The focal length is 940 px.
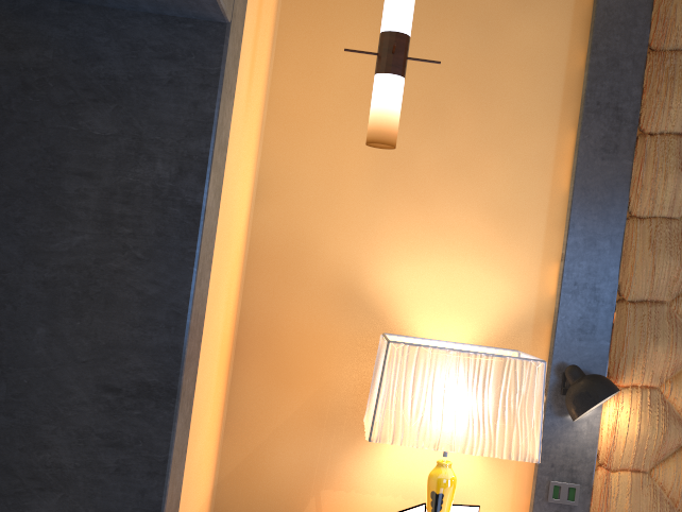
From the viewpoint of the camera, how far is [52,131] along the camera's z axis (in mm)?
2072

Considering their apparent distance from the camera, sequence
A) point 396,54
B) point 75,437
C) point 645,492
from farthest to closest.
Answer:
point 645,492
point 396,54
point 75,437

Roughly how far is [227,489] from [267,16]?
1.61 metres

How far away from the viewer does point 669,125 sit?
3.23 metres

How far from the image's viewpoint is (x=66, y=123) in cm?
207

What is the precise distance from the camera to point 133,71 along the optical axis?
2.07 metres

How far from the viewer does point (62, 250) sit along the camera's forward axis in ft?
6.77

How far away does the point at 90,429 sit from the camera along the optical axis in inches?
80.7

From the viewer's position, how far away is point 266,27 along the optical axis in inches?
120

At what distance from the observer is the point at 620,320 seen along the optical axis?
3.22m

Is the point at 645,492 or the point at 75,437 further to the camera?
the point at 645,492

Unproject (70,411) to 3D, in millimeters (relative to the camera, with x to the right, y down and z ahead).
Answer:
(-585, 337, 2052)

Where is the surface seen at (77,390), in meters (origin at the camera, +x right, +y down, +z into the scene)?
(-0.57, 0.29, 2.05)

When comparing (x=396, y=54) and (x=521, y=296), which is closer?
(x=396, y=54)

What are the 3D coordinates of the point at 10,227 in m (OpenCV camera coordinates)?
(-0.72, -0.06, 2.07)

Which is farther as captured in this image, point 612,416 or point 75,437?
point 612,416

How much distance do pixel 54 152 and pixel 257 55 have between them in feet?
3.30

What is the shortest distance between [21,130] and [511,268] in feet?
5.95

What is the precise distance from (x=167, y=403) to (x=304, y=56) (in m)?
1.65

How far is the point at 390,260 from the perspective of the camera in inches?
130

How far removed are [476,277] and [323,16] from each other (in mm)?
1067

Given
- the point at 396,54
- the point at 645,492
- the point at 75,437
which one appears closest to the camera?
the point at 75,437

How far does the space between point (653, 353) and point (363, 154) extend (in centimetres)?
121
